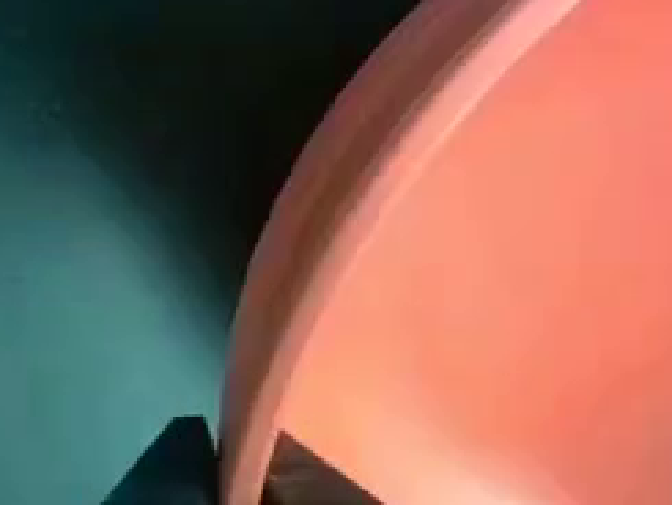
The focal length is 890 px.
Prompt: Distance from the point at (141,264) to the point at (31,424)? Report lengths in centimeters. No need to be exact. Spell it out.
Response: four centimetres

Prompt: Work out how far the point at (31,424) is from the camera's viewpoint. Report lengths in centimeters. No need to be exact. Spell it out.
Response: fifteen centimetres

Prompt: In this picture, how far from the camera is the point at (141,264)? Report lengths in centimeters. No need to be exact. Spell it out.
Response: fifteen centimetres

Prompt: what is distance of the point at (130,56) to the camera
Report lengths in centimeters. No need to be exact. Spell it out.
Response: thirteen centimetres

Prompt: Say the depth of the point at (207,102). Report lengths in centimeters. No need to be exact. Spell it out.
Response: fourteen centimetres

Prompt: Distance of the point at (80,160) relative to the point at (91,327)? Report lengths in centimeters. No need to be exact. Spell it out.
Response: three centimetres

